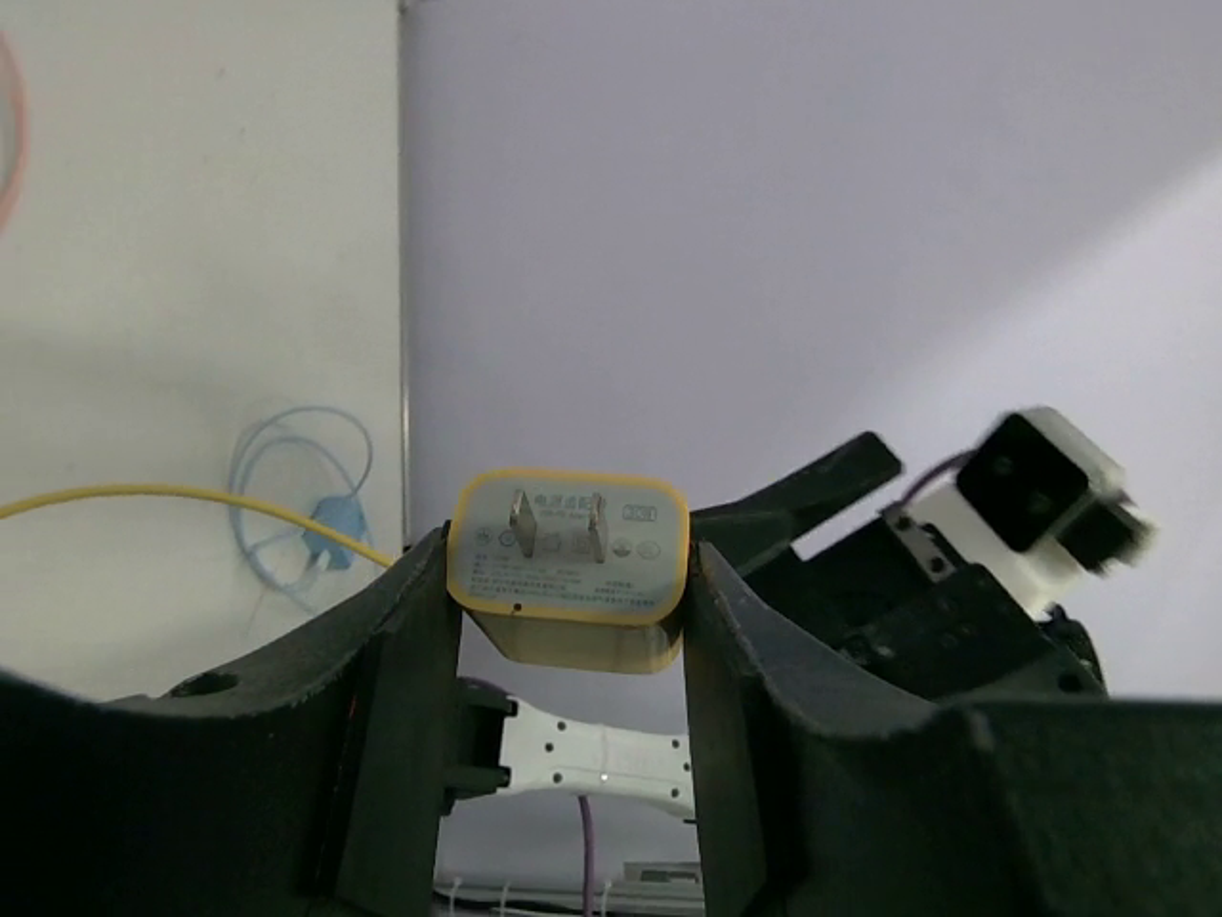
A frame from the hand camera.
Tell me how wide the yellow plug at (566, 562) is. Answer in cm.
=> 4.0
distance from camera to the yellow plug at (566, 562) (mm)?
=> 123
